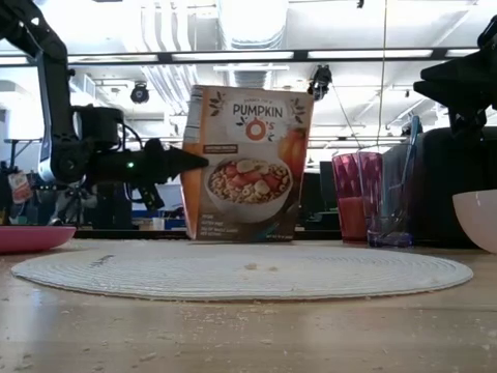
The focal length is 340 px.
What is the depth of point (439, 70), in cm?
37.3
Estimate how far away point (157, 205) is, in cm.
58.4
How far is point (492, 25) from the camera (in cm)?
39.6
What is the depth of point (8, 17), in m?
0.478
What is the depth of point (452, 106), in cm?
39.7
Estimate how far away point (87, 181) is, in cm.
57.1
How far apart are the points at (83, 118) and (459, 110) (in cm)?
54.4
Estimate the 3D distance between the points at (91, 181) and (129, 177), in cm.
6.4
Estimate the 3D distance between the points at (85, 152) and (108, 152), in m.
0.049
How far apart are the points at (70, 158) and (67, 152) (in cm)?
0.9
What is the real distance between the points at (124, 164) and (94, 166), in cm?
4.8
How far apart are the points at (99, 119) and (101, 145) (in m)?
0.043
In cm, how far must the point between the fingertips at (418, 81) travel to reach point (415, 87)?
1.0
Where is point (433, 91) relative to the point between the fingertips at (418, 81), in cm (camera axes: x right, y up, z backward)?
2.0, -1.1, -0.5
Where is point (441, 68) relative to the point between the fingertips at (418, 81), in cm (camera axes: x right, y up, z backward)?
1.5, 0.8, 1.9
